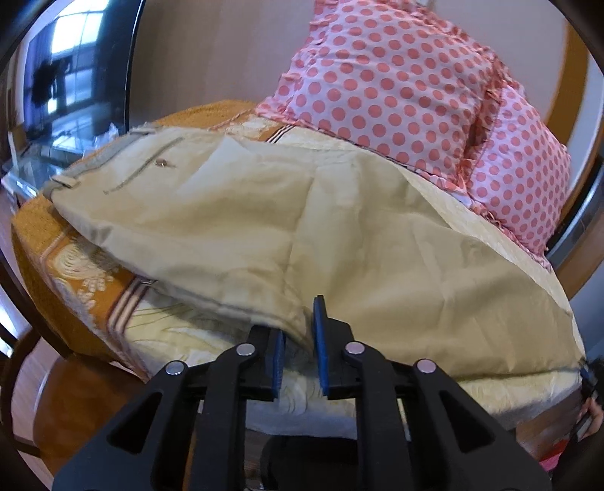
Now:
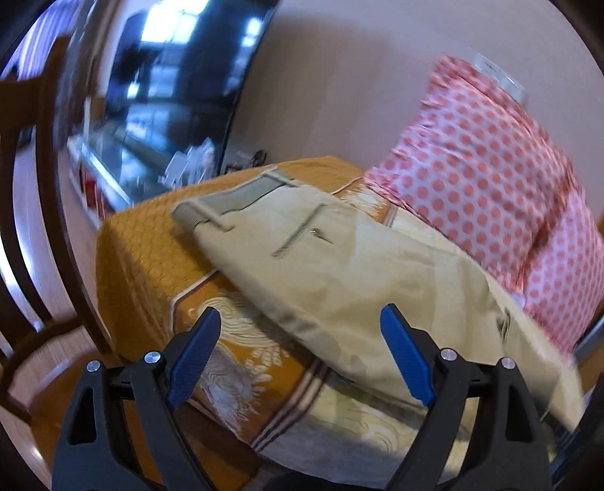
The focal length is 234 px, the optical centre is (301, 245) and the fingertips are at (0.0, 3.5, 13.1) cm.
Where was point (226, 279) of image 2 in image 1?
[76, 228]
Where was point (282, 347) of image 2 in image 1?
[108, 273]
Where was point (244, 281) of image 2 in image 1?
[80, 224]
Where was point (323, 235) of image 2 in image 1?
[167, 162]
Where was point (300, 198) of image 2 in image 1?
[156, 140]
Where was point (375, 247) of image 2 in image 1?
[228, 160]
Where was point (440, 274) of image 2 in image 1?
[324, 172]
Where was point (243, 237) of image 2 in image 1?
[87, 188]
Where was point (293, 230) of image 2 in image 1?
[136, 168]
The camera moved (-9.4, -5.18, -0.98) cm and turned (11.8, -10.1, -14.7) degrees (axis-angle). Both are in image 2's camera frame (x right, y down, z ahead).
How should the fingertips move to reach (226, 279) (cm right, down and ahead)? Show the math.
Match in image 1: (76, 228)
Lens distortion: too large to triangulate
Depth by eye ≈ 16.2 cm
Right of the camera ≈ -5.4 cm
Down from the camera ≈ 2.4 cm
From the fingertips = (right, down, depth) - fingertips = (-5.4, 2.4, 16.2) - (0.0, 3.5, 13.1) = (-5.4, -1.1, 3.1) cm
Between the fingers? no
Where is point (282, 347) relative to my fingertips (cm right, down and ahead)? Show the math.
Match in image 1: (108, 273)
Lens distortion: too large to triangulate
Depth by eye ≈ 13.6 cm
Right of the camera ≈ -1.2 cm
Down from the camera ≈ 6.4 cm
From the fingertips = (right, down, depth) - fingertips = (-1.2, 6.4, 13.6) - (0.0, 3.5, 13.1) = (-1.2, 2.9, 0.5) cm
Between the fingers? no
